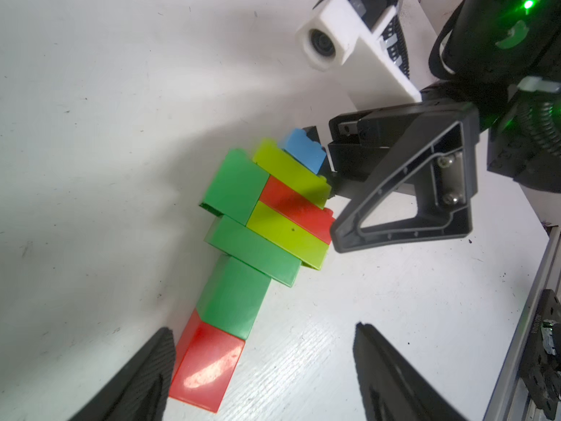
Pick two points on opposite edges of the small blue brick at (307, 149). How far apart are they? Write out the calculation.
Physical span: about 3.4 cm
Edges: (288, 135), (323, 162)
Apparent span = sqrt((323 - 288)^2 + (162 - 135)^2) = 44 px
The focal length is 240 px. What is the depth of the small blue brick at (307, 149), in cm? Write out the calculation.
Depth = focal length * physical span / apparent span = 240 * 3.4 / 44 = 18.5 cm
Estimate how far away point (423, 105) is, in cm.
14.8
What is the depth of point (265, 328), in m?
0.20
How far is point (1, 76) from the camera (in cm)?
16.1
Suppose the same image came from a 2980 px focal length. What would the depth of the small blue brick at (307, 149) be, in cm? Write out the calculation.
Depth = focal length * physical span / apparent span = 2980 * 3.4 / 44 = 230.3 cm
